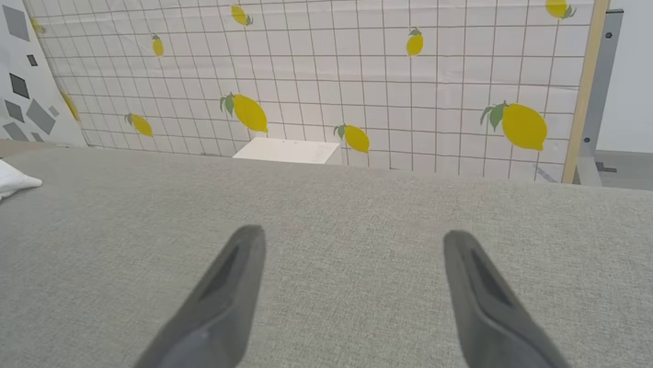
The segment joining the surface at (23, 76) and the surface at (48, 27) has a length of 8.5 inches.
The segment joining the surface at (339, 292) and the surface at (521, 71) has a length of 26.1 inches.
The segment joining the surface at (272, 114) and the surface at (77, 11) has a length of 20.9 inches.
The photo places the surface at (23, 76) at a depth of 49.8 inches.
The distance between the lens and the surface at (339, 292) is 11.1 inches.
In camera coordinates, the surface at (48, 27) has a depth of 44.9 inches.
The distance from the camera to the surface at (272, 114) is 40.6 inches.
From the camera's viewpoint, the farther of the surface at (524, 95) and the surface at (77, 11) is the surface at (77, 11).
